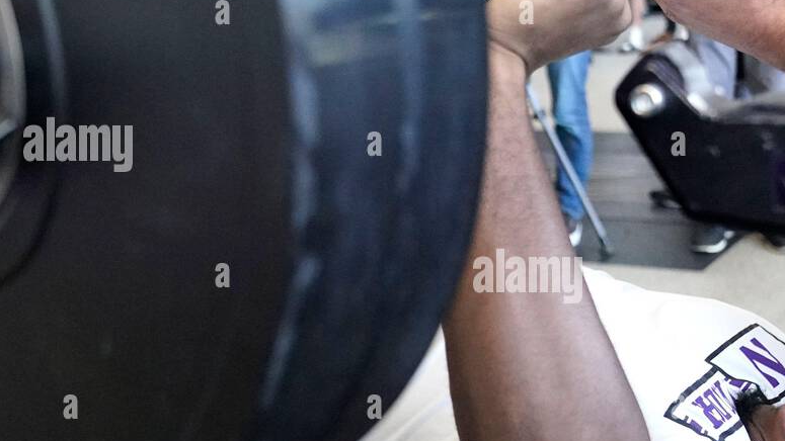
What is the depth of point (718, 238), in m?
2.904
